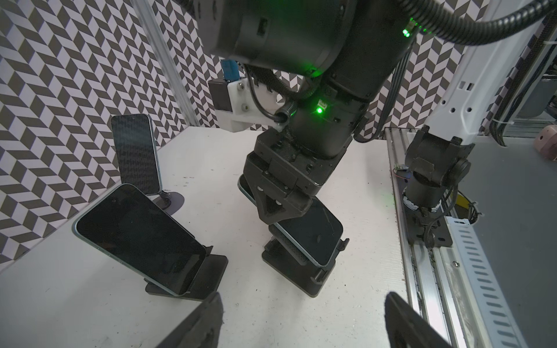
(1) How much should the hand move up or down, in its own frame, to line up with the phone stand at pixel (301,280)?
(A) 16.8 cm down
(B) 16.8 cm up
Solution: A
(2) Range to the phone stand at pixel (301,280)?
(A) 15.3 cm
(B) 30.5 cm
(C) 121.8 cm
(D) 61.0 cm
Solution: B
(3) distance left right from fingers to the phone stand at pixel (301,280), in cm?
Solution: 0.7 cm right
